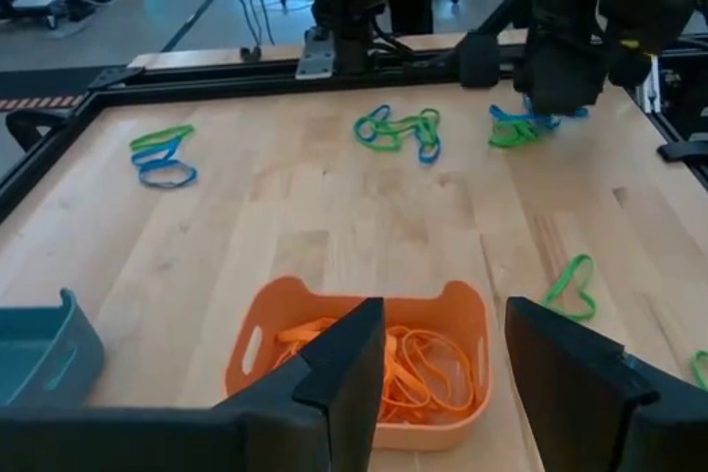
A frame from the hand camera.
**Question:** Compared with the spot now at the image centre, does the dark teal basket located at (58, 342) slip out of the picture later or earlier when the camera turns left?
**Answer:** Later

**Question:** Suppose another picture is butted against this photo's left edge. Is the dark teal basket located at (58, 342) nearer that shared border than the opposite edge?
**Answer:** Yes

